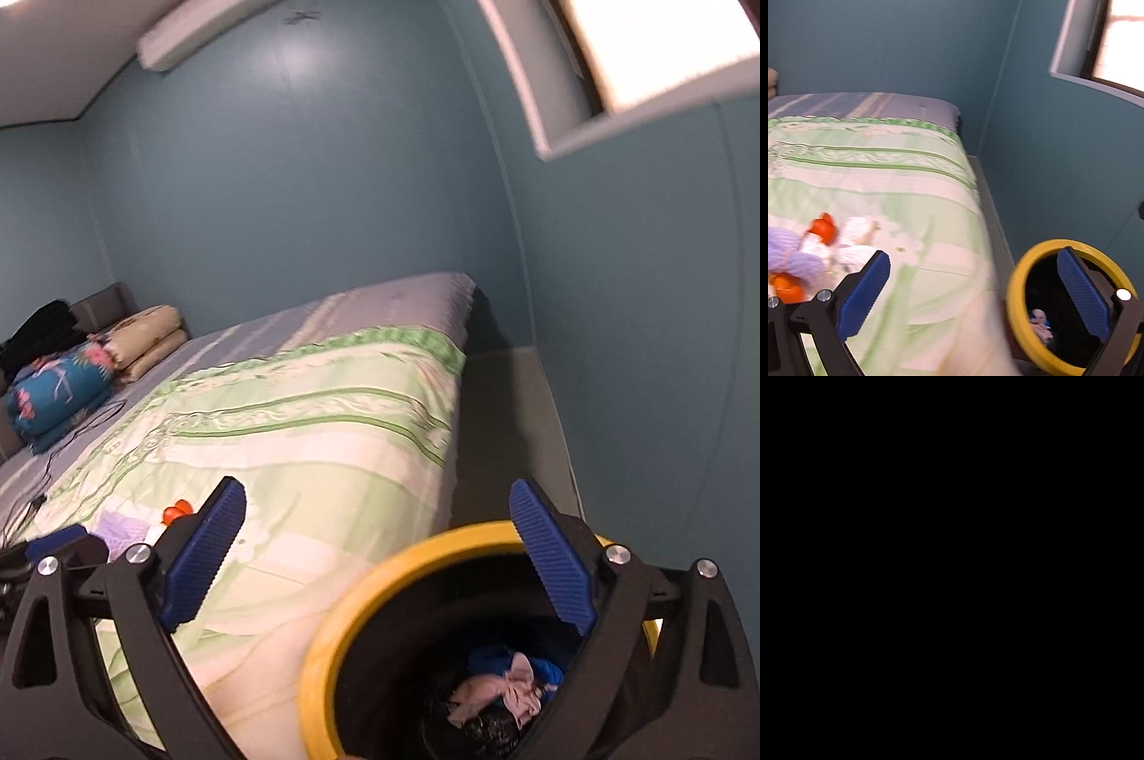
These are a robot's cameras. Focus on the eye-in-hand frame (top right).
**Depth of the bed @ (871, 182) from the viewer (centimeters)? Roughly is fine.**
45

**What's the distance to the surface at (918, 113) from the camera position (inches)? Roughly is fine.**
44

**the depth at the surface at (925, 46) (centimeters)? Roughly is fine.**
135

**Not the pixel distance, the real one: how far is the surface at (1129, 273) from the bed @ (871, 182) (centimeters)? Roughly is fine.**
65

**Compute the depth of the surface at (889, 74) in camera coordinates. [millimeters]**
1458

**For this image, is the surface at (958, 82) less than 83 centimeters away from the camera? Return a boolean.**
false

